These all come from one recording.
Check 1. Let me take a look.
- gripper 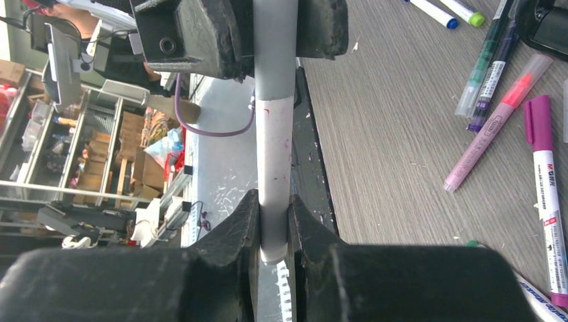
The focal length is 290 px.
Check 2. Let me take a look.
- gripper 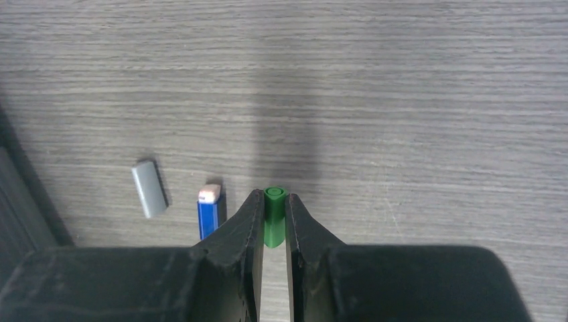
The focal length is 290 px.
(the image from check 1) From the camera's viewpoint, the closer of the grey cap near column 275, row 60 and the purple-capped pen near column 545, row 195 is the grey cap.
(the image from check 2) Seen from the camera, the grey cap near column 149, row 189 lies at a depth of sixteen centimetres.
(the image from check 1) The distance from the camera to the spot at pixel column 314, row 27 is eight centimetres.
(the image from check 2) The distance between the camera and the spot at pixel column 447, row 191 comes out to fifteen centimetres.
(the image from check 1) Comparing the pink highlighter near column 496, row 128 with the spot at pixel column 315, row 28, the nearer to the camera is the spot at pixel column 315, row 28.
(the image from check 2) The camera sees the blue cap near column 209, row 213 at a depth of fifteen centimetres.
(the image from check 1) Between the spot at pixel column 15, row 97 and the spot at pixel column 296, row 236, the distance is four hundred sixty-two centimetres.
